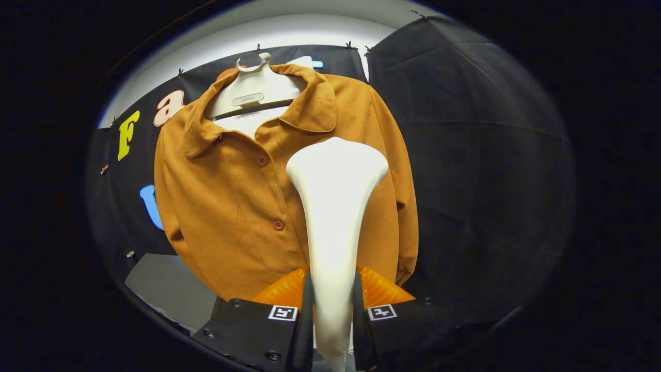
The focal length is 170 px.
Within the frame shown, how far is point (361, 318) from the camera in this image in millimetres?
63

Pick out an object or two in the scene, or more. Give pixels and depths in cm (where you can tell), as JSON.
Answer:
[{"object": "brown-orange button shirt", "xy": [232, 206], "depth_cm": 19.8}, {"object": "white hanger", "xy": [255, 90]}, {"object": "white garment steamer", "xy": [333, 206]}]

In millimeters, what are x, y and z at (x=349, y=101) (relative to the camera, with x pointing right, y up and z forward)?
(24, 158, 218)

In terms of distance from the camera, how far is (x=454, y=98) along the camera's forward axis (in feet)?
1.35

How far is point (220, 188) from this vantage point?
0.624 ft

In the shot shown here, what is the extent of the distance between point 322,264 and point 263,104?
248 millimetres

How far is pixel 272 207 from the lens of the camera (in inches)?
8.05

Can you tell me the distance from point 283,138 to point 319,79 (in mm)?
117

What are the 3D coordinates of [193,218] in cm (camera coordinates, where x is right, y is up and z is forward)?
(-20.1, -4.2, 17.7)

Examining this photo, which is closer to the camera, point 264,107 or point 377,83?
point 264,107

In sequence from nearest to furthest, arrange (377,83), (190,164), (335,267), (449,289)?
1. (335,267)
2. (190,164)
3. (449,289)
4. (377,83)

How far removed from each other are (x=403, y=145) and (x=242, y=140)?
238 mm

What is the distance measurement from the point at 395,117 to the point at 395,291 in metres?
0.86

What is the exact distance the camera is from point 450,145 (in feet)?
1.63

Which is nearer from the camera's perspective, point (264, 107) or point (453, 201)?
point (264, 107)

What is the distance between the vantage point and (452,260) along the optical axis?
19.71 inches

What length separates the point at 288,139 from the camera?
0.661 ft

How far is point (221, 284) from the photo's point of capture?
0.647ft
